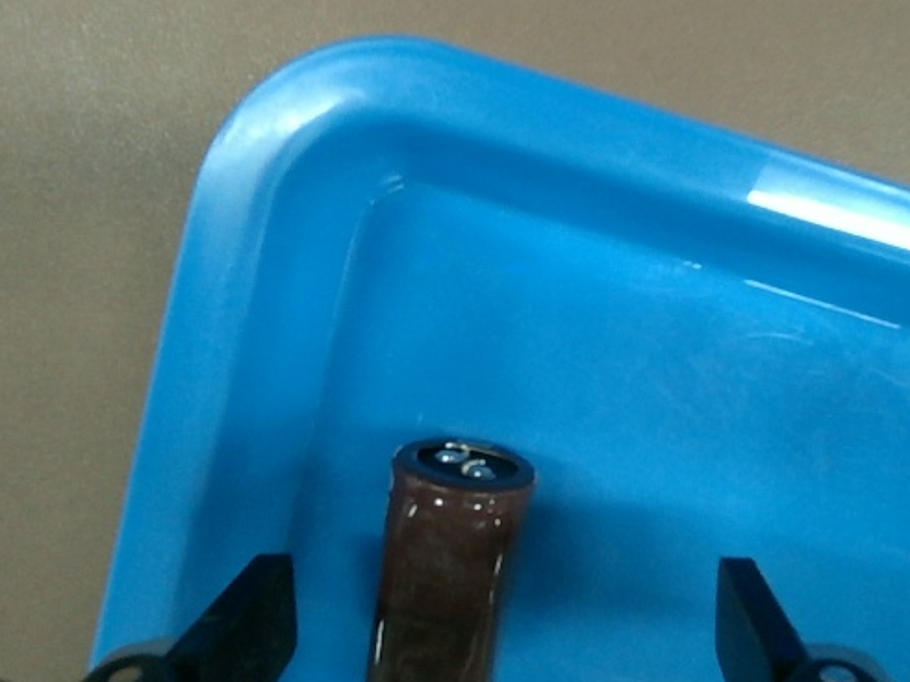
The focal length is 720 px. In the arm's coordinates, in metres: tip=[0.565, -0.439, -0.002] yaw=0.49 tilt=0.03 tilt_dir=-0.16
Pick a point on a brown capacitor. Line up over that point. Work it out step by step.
Brown capacitor: at (460, 492)
Going straight down, the gripper lands at: (505, 596)
Error right in the image ≈ -0.007 m
Error up in the image ≈ 0.033 m
Image right, in the arm's axes = (cos(yaw), sin(yaw)) = (cos(0.49), sin(0.49)) = (0.882, 0.471)
Image up, in the arm's axes = (-sin(yaw), cos(yaw)) = (-0.471, 0.882)
Move = error right * image right + error up * image up = -0.007 * (0.882, 0.471) + 0.033 * (-0.471, 0.882) = (-0.022, 0.026) m
Goal = tip + move = (0.565, -0.439) + (-0.022, 0.026) = (0.543, -0.413) m
Length of the move = sqrt((-0.022)^2 + 0.026^2) = 0.034 m
Already lined up (within 0.02 m)? 0.034 >= 0.02, so no
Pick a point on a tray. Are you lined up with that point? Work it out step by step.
Tray: at (831, 373)
Going straight down, the gripper lands at: (505, 596)
Error right in the image ≈ 0.074 m
Error up in the image ≈ 0.050 m
Image right, in the arm's axes = (cos(yaw), sin(yaw)) = (cos(0.49), sin(0.49)) = (0.882, 0.471)
Image up, in the arm's axes = (-sin(yaw), cos(yaw)) = (-0.471, 0.882)
Move = error right * image right + error up * image up = 0.074 * (0.882, 0.471) + 0.050 * (-0.471, 0.882) = (0.042, 0.079) m
Goal = tip + move = (0.565, -0.439) + (0.042, 0.079) = (0.607, -0.360) m
Length of the move = sqrt(0.042^2 + 0.079^2) = 0.089 m
Lined up (within 0.02 m)? 0.089 >= 0.02, so no
